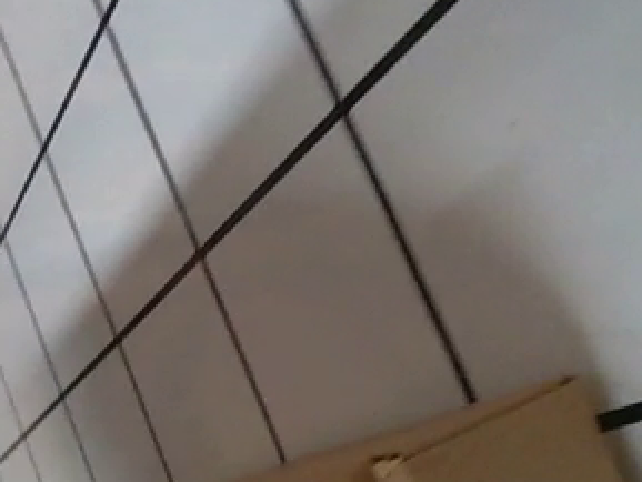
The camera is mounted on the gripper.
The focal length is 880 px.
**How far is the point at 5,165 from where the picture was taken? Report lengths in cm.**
Depth: 46.6 centimetres.

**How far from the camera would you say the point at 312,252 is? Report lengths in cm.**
About 26.6 centimetres.

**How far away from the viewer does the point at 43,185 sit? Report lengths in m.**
Depth: 0.428 metres.

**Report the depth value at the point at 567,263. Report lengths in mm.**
Depth: 194 millimetres.

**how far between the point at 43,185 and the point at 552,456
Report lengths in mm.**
318 millimetres or so.

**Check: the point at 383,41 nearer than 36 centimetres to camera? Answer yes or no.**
yes

